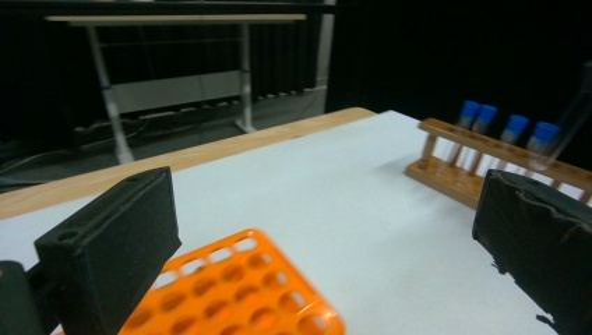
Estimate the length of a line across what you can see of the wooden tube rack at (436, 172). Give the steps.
True size: about 9.2 cm
Opposite edges: (456, 200), (478, 134)
Size in pixels = sqrt((478 - 456)^2 + (200 - 134)^2) = 70 px
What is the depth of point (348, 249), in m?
0.324
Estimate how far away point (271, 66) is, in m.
2.404
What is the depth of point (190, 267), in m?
0.242
